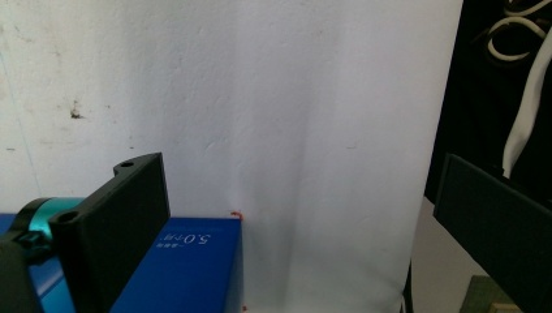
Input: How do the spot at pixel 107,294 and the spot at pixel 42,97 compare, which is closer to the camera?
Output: spot at pixel 107,294
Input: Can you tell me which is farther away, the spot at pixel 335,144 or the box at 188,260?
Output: spot at pixel 335,144
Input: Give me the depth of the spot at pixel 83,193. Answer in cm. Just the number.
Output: 21.5
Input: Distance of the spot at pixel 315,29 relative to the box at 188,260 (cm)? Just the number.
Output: 16.8
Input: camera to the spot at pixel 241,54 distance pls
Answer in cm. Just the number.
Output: 18.6
